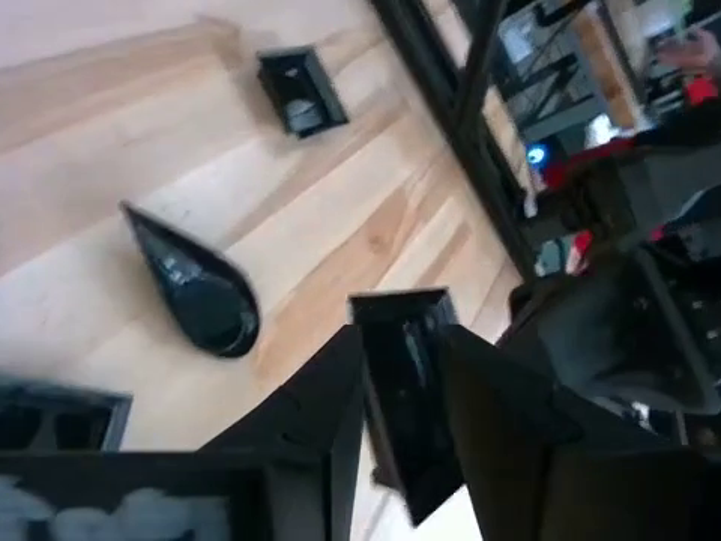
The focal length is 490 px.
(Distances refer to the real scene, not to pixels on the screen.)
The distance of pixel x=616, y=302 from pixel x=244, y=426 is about 0.147 meters.
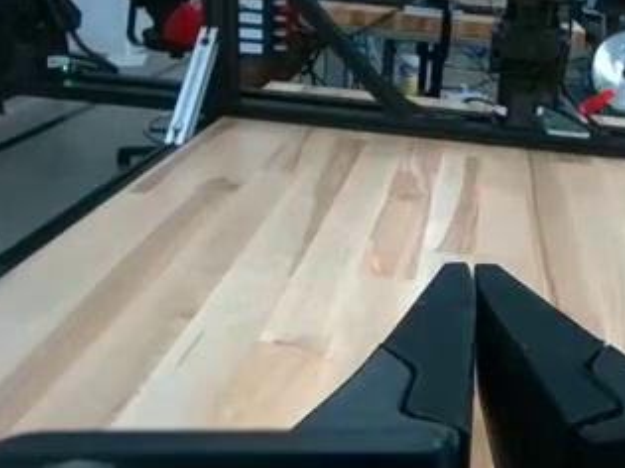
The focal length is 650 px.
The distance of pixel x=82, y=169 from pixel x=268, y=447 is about 2.971 meters.
